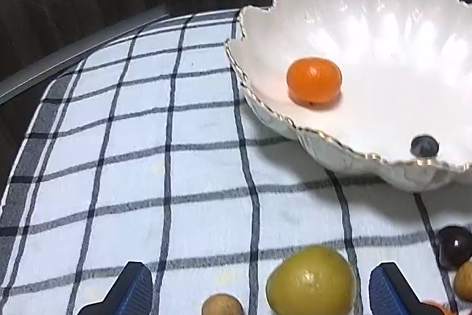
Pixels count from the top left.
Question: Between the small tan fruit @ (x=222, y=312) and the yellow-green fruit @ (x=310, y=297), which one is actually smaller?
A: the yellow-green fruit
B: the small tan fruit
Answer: B

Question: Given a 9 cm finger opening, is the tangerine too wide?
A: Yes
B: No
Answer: B

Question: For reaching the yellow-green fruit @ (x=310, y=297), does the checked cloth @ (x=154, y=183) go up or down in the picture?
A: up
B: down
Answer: B

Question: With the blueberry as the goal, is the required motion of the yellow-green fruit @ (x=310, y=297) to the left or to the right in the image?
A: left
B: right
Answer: B

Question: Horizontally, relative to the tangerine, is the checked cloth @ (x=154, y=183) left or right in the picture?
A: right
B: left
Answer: B

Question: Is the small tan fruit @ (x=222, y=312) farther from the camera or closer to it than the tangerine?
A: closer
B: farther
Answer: A

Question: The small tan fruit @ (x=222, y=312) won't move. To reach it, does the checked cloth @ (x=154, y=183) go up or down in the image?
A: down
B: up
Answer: A

